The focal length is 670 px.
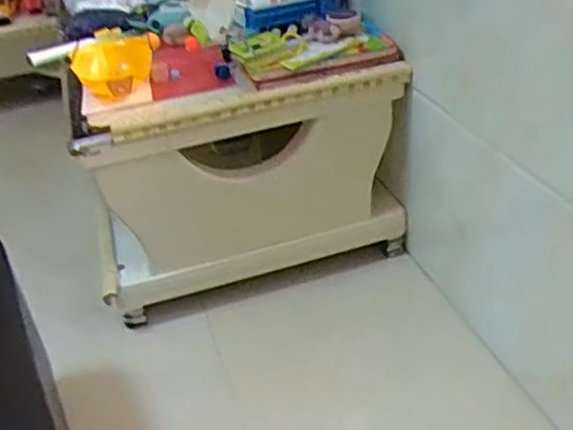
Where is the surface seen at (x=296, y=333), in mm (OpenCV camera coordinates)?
(22, 257, 1443)

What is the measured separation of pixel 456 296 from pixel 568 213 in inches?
16.45

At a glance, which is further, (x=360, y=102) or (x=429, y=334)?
(x=429, y=334)

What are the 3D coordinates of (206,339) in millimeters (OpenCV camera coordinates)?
(-169, 263, 1403)

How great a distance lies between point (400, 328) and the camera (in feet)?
4.721

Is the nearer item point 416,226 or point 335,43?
point 335,43

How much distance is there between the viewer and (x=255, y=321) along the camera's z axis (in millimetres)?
1433

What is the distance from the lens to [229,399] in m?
1.276

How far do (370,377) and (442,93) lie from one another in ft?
1.999

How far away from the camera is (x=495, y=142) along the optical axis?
1111 millimetres

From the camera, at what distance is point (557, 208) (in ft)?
3.180

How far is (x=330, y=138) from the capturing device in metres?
1.304

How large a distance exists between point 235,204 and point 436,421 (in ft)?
2.026

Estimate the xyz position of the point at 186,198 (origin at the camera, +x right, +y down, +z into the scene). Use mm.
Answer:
(-199, -33, 1327)

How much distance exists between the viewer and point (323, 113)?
4.151 ft

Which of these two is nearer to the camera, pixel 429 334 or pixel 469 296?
pixel 469 296

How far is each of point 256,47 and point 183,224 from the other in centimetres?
38.0

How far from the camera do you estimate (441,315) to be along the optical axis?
1.436m

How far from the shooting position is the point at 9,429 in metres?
0.674

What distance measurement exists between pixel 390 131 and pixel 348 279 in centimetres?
34.3

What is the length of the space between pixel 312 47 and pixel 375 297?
55.5 cm
